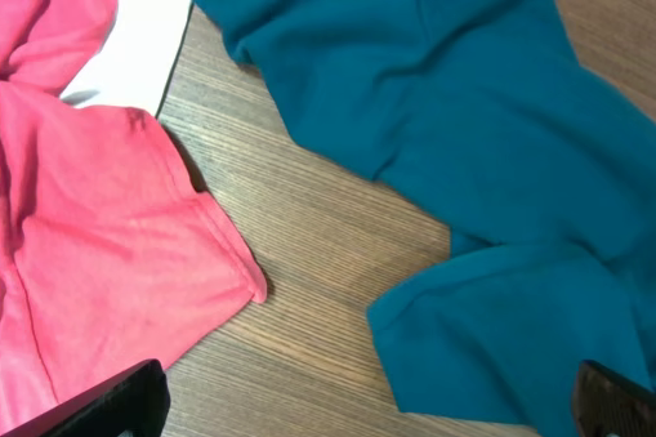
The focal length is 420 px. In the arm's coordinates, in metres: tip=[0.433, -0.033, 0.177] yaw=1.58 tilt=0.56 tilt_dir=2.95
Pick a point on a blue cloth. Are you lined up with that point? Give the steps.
Blue cloth: at (608, 270)
Where the gripper would land: (335, 310)
Offset right in the image ≈ 0.185 m
Offset up in the image ≈ 0.028 m
Image right, in the arm's axes = (cos(yaw), sin(yaw)) = (cos(1.58), sin(1.58)) = (-0.009, 1.000)
Image up, in the arm's axes = (-sin(yaw), cos(yaw)) = (-1.000, -0.009)
Move = offset right · image right + offset up · image up = 0.185 · (-0.009, 1.000) + 0.028 · (-1.000, -0.009) = (-0.030, 0.185) m
Target = tip + move = (0.433, -0.033) + (-0.030, 0.185) = (0.403, 0.152) m
Length of the move = √((-0.030)² + 0.185²) = 0.187 m
Lined up (within 0.02 m)? 0.187 ≥ 0.02, so no
